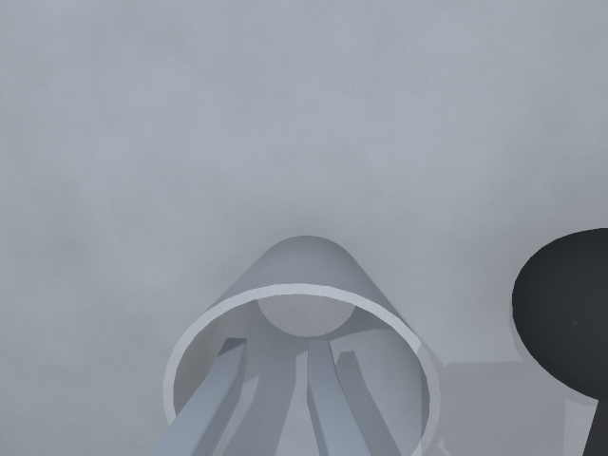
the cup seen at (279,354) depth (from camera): 6.4 inches
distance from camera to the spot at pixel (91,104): 6.0 inches
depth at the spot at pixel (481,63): 5.6 inches
